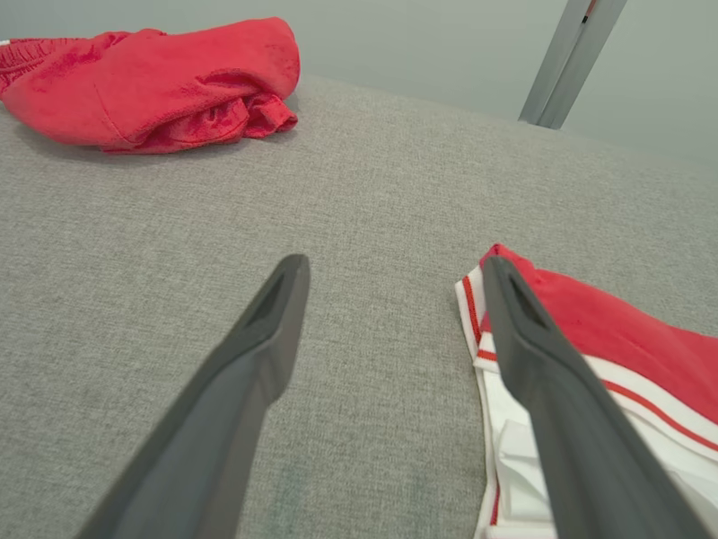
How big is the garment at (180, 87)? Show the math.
Physical size ≈ 18.2 cm
Edges: (4, 103), (297, 78)
Apparent size = sqrt((297 - 4)^2 + (103 - 78)^2) = 294 px
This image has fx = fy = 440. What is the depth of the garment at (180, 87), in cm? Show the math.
Distance = focal length * physical size / apparent size = 440 * 18.2 / 294 = 27.2 cm
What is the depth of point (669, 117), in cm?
69.8
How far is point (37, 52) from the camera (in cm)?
28.5
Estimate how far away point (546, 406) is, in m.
0.07
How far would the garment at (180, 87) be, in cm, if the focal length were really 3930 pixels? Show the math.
Distance = focal length * physical size / apparent size = 3930 * 18.2 / 294 = 243.3 cm
